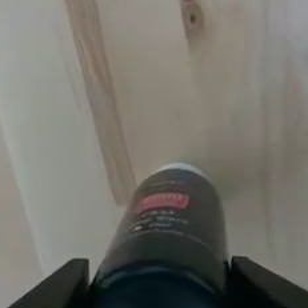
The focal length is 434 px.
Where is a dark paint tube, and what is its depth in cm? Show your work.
Location: (163, 275)
Endpoints: (92, 290), (225, 275)
Size in pixels = sqrt((225 - 92)^2 + (290 - 275)^2) = 134 px
Real size ≈ 2.7 cm
Distance from the camera = focal length * real size / size in pixels = 434 * 2.7 / 134 = 8.7 cm
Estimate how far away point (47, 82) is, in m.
0.181
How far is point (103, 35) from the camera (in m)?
0.170
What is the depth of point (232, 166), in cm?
17.0
